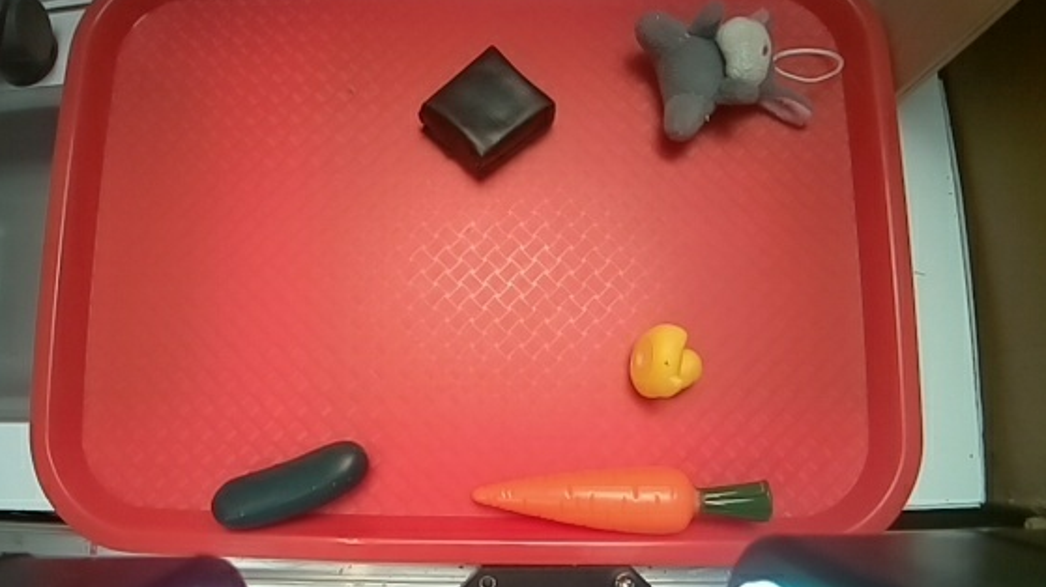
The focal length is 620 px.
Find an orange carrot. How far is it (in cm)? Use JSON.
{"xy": [603, 501], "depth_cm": 26.0}
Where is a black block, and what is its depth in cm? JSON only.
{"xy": [487, 109], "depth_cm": 28.3}
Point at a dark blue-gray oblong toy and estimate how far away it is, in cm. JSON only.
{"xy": [290, 486], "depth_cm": 26.2}
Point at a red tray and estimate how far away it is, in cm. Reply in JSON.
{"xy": [276, 255], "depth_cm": 29.7}
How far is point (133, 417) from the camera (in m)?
0.291
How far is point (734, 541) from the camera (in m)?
0.264
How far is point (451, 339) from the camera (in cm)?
29.0
